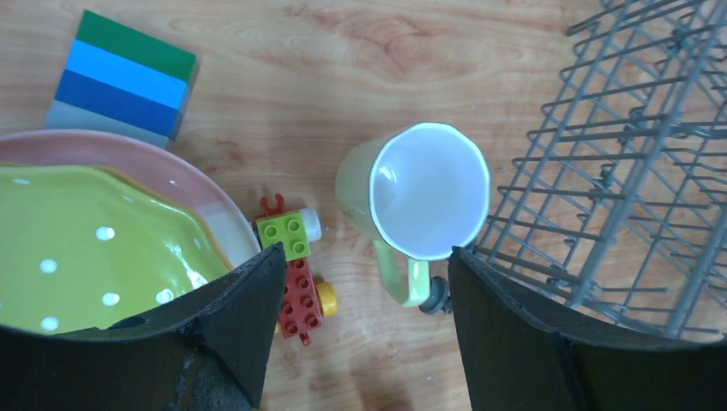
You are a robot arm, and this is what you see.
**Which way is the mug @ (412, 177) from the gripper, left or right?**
Easy: right.

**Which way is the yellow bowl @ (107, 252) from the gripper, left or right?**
Easy: left.

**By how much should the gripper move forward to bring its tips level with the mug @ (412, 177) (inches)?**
4.8 in in the pointing direction.

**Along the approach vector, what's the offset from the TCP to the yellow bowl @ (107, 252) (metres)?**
I'd say 0.026 m.

